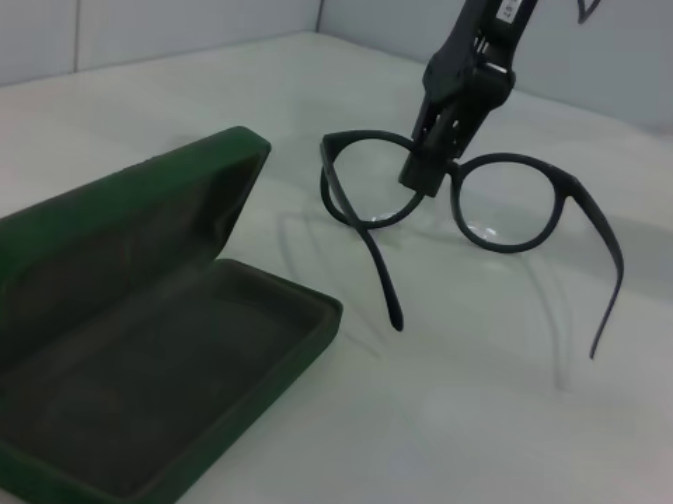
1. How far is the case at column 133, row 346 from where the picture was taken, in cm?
31.4
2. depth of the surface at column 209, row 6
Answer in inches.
29.8
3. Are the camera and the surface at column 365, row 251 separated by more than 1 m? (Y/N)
N
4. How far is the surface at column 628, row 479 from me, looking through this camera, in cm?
32.3
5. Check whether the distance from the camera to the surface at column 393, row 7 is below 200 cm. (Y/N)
Y
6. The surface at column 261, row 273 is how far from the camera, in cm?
37.7
